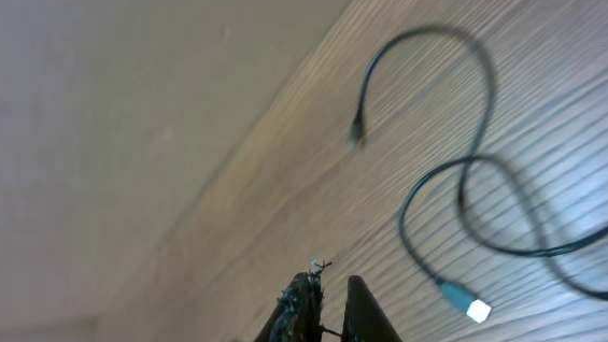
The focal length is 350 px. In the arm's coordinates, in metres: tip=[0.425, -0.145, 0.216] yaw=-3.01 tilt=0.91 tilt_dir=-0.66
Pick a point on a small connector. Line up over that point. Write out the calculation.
Small connector: at (460, 296)
Going straight down, the gripper lands at: (539, 250)
Offset right in the picture ≈ -0.063 m
Offset up in the picture ≈ -0.041 m
Picture right, in the arm's axes = (cos(yaw), sin(yaw)) = (cos(-3.01), sin(-3.01)) = (-0.991, -0.131)
Picture up, in the arm's axes = (-sin(yaw), cos(yaw)) = (0.131, -0.991)
Move = offset right × picture right + offset up × picture up = -0.063 × (-0.991, -0.131) + (-0.041) × (0.131, -0.991) = (0.057, 0.049) m
Target = tip + move = (0.425, -0.145) + (0.057, 0.049) = (0.482, -0.096) m
Distance to move = √(0.057² + 0.049²) = 0.075 m
Lined up to begin with (within 0.02 m)? 0.075 ≥ 0.02, so no
